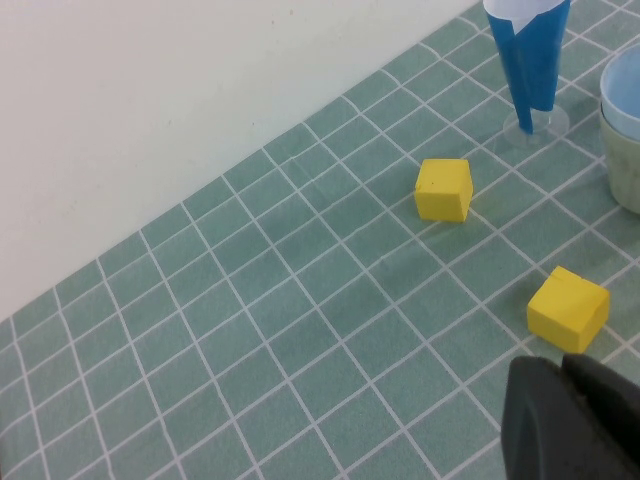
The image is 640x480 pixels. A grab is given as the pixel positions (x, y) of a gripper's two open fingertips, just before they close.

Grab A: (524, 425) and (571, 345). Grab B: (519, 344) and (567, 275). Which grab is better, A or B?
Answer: B

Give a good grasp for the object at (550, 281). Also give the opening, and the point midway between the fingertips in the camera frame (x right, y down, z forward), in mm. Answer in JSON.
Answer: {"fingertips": [[535, 368], [601, 277]], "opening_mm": 80, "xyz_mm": [162, 49, 402]}

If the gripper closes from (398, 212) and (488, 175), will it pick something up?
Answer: Yes

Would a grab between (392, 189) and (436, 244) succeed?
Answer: No

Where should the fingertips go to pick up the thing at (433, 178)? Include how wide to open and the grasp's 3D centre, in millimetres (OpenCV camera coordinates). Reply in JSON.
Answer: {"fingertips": [[412, 196], [483, 201]], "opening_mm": 59, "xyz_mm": [103, -40, 498]}

